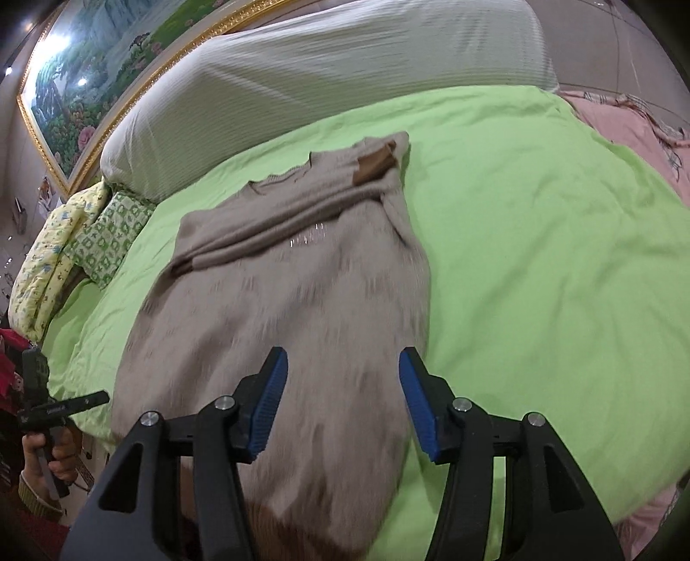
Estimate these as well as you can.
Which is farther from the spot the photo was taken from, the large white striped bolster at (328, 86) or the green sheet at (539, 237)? The large white striped bolster.
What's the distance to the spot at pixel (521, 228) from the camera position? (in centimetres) Approximately 19.1 cm.
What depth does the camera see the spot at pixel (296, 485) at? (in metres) Approximately 0.125 m.
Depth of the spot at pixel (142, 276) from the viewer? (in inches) Approximately 17.9 in.
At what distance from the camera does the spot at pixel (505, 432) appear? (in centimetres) Approximately 6.3 cm.
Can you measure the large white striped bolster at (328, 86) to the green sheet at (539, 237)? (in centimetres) Approximately 51.2 cm.
